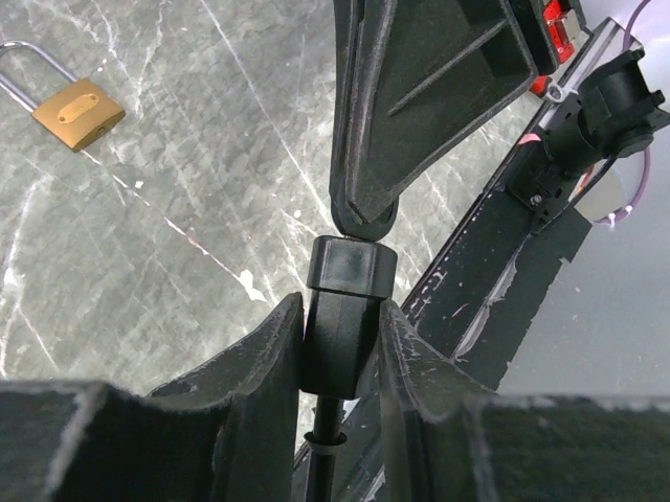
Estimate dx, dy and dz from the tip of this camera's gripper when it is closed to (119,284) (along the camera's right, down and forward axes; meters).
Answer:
(-0.180, 0.010, 0.233)

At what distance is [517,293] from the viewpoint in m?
0.47

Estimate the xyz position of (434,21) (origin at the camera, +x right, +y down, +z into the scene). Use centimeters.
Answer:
(3.3, -7.5, 14.5)

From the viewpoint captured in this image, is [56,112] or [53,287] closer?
[53,287]

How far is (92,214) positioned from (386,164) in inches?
12.91

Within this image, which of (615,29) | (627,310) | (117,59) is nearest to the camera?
(117,59)

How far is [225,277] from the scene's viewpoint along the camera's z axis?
0.41 m

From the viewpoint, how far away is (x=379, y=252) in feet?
0.45

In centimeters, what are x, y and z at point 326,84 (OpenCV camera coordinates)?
(-0.9, -18.1, 49.2)

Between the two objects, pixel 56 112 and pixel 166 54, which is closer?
pixel 56 112

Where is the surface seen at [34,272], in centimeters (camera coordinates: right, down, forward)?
(-23.7, 1.7, 37.0)

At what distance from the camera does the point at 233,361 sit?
0.09 meters

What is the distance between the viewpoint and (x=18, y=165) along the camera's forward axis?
1.283ft

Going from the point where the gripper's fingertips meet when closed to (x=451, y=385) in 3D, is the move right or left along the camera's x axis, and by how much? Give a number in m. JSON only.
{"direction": "right", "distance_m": 0.017}

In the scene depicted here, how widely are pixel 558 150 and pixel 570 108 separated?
93 mm

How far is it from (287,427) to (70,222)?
0.36 metres

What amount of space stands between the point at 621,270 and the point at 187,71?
53.0cm

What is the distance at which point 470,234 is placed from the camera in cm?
47.9

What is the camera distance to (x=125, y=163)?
1.355 feet

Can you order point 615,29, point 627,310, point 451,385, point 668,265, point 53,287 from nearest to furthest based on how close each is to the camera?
point 451,385 < point 53,287 < point 627,310 < point 668,265 < point 615,29

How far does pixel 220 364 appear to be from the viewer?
90 mm

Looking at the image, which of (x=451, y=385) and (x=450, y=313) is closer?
(x=451, y=385)

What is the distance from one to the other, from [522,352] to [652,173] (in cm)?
34.0

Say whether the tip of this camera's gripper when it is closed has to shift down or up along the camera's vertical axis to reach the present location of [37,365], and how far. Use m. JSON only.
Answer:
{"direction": "down", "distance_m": 0.068}

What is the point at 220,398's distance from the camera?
0.07 meters

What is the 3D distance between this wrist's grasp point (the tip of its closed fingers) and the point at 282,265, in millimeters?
276

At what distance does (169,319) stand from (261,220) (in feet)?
0.39
